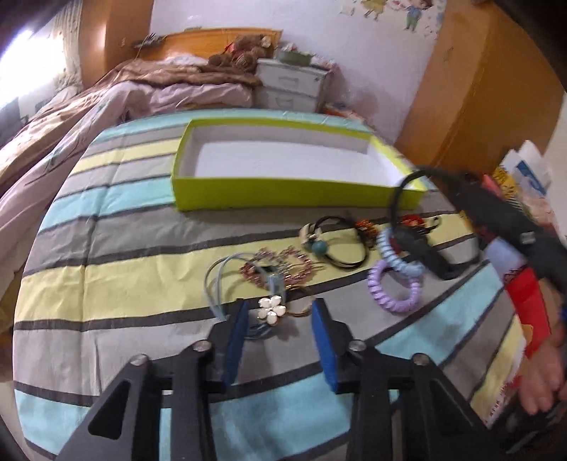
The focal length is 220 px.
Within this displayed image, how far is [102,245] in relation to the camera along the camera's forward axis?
0.13 metres

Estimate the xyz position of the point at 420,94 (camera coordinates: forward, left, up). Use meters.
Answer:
(0.968, -0.936, 1.035)

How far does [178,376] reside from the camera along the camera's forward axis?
0.06 metres

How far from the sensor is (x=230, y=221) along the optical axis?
17.4cm

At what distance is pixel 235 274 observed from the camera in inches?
5.75

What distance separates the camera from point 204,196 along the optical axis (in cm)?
16.6

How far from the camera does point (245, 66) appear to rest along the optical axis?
2.941 feet

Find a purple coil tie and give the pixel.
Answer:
(395, 289)

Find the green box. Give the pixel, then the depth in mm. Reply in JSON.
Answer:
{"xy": [284, 195], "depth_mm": 183}

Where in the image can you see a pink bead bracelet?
(279,266)

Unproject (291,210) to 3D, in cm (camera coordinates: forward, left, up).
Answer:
(19.7, -0.9, 3.5)

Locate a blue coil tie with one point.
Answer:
(389,253)

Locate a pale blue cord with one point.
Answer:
(215,283)

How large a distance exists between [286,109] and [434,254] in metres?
1.28

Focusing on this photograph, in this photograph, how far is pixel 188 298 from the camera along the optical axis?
5.02 inches

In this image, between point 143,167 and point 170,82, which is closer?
point 143,167

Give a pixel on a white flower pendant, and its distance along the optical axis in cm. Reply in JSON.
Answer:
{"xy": [270, 308], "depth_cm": 11.9}

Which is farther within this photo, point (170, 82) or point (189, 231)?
point (170, 82)

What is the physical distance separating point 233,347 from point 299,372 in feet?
0.18

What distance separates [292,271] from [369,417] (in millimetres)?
115

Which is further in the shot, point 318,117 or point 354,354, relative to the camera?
point 318,117

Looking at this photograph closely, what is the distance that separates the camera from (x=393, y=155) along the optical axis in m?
0.27

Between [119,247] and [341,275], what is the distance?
176 mm
